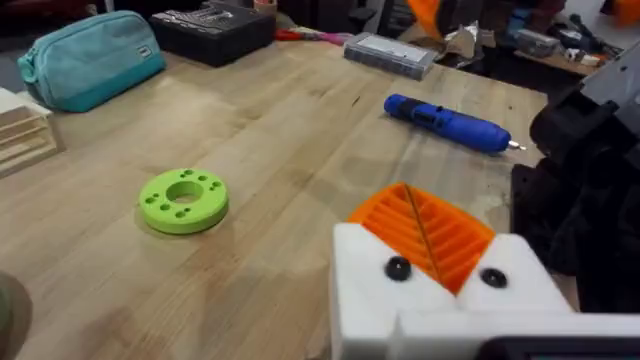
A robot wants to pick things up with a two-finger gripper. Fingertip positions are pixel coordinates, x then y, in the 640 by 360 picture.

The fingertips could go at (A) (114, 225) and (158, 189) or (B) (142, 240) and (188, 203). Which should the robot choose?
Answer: B

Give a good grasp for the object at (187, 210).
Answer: [[129, 231], [190, 200]]

